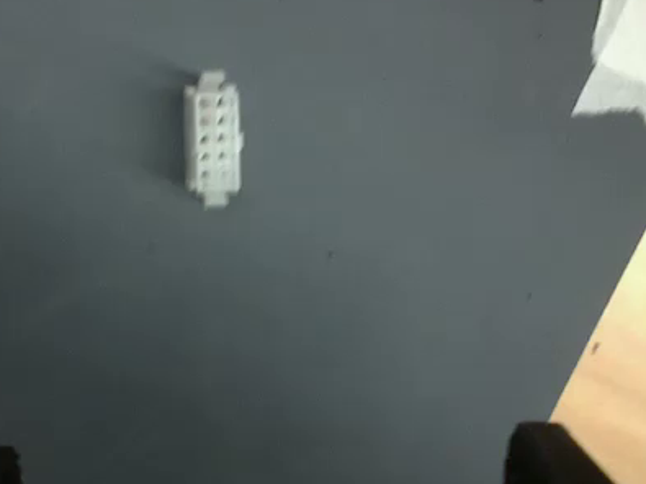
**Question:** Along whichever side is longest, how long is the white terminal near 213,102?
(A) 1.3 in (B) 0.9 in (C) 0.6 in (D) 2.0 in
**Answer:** A

